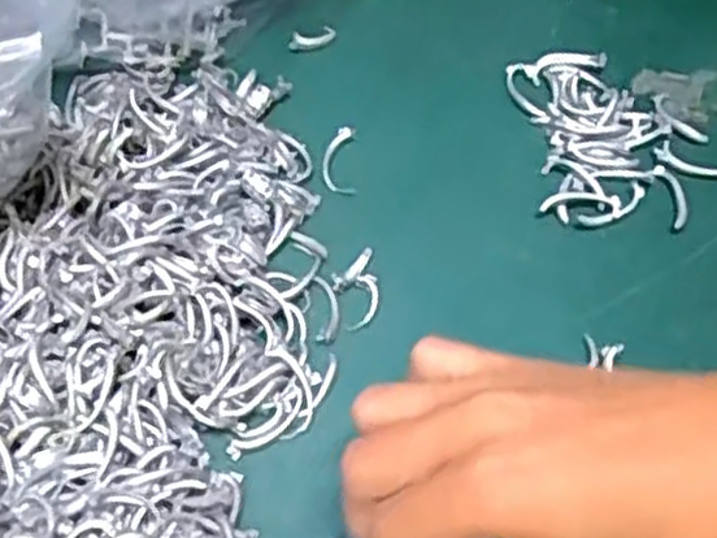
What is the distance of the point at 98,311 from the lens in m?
0.328

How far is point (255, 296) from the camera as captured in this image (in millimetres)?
348

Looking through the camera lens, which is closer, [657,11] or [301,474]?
[301,474]

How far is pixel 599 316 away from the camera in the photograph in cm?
34.0

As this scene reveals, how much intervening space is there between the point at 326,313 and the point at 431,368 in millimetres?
70

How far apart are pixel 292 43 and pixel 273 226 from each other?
101 mm

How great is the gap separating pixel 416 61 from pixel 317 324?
0.138 m

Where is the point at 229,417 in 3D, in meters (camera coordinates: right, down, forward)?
(-0.044, 0.050, 0.323)

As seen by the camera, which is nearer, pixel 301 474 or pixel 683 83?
pixel 301 474

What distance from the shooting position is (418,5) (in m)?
0.436

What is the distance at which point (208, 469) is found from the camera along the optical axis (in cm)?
31.6

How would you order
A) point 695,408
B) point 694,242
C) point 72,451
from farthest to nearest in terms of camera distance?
point 694,242, point 72,451, point 695,408

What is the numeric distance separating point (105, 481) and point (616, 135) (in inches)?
9.07

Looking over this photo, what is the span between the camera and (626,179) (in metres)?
0.370

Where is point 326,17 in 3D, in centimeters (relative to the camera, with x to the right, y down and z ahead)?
(-1.4, -11.3, 43.1)

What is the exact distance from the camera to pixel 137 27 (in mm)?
420

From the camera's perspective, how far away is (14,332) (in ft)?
1.095

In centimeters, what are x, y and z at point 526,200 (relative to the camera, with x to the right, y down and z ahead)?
(6.6, -2.7, 37.1)

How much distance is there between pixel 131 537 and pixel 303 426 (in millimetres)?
67

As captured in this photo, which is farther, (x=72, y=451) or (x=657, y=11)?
(x=657, y=11)

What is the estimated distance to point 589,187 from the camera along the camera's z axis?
1.205 feet

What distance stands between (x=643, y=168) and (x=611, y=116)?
2.6cm

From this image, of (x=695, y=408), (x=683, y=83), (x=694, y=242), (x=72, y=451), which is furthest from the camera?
(x=683, y=83)
